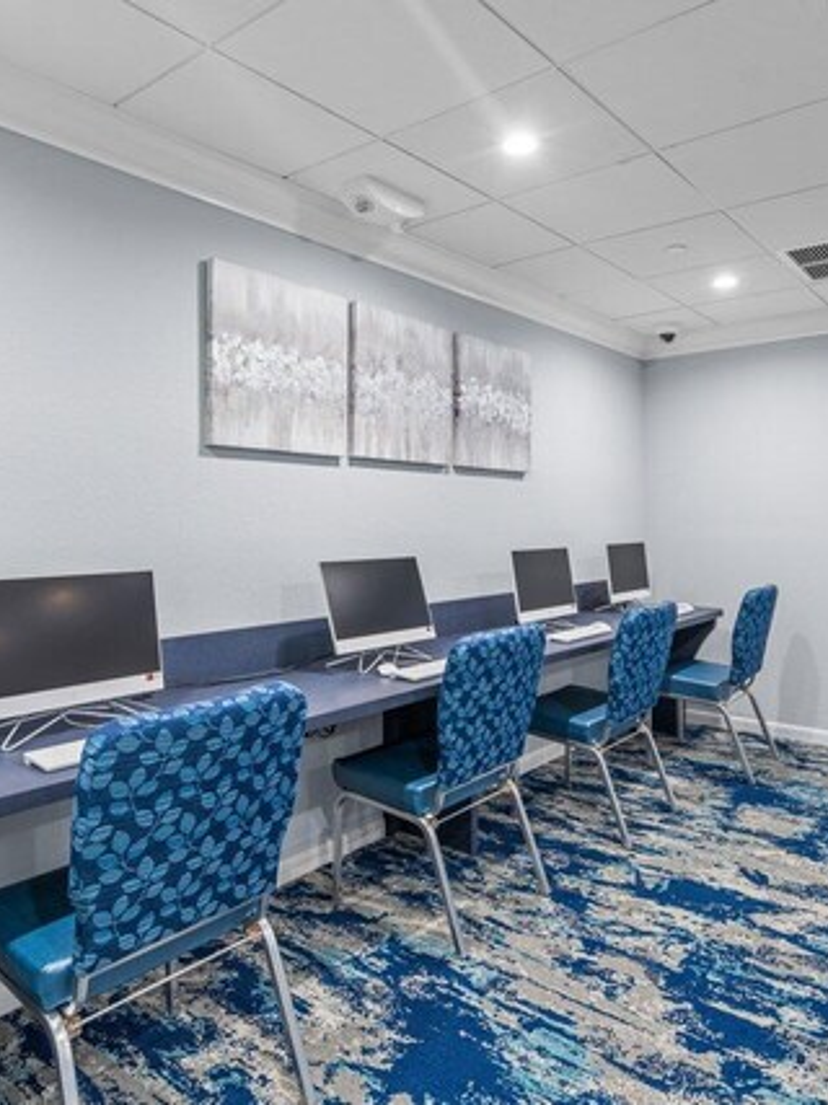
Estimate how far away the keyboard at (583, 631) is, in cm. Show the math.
Endpoints: (547, 639), (611, 627)
Actual span ~ 30.5 cm
Apparent span = sqrt((611 - 547)**2 + (639 - 627)**2) = 65 px
Focal length ~ 780 px
Distance = focal length * actual span / apparent span = 780 * 30.5 / 65 = 366.0 cm
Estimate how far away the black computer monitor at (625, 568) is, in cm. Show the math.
Endpoints: (627, 542), (627, 602)
Actual span ~ 36.1 cm
Apparent span = 602 - 542 = 60 px
Distance = focal length * actual span / apparent span = 780 * 36.1 / 60 = 469.3 cm
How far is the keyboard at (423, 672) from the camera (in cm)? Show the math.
Endpoints: (393, 675), (446, 664)
Actual span ~ 18.9 cm
Apparent span = sqrt((446 - 393)**2 + (675 - 664)**2) = 54 px
Distance = focal length * actual span / apparent span = 780 * 18.9 / 54 = 273.0 cm
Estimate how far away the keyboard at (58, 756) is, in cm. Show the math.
Endpoints: (23, 760), (85, 746)
Actual span ~ 14.5 cm
Apparent span = sqrt((85 - 23)**2 + (760 - 746)**2) = 64 px
Distance = focal length * actual span / apparent span = 780 * 14.5 / 64 = 176.7 cm
